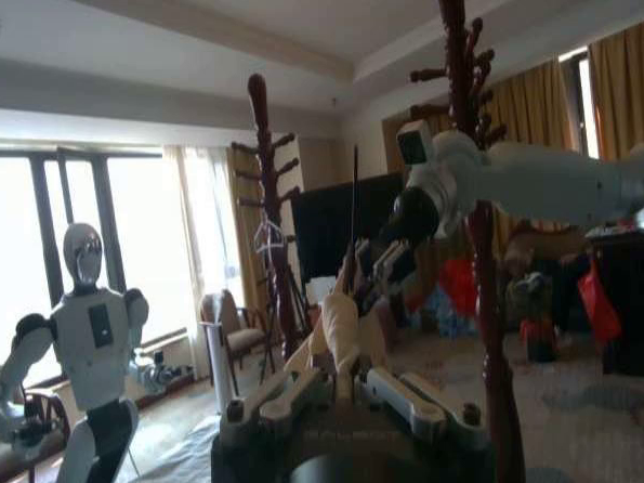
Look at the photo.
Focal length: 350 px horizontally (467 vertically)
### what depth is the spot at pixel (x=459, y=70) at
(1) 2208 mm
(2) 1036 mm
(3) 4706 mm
(2) 1036 mm

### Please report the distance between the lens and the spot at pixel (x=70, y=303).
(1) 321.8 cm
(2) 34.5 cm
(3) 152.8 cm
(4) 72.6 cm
(3) 152.8 cm

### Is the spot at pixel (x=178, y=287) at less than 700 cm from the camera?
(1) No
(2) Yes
(2) Yes

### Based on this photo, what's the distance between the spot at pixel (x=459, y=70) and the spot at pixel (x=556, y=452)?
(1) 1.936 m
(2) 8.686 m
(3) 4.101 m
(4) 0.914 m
(1) 1.936 m

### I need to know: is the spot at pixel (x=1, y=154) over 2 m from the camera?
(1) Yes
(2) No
(1) Yes

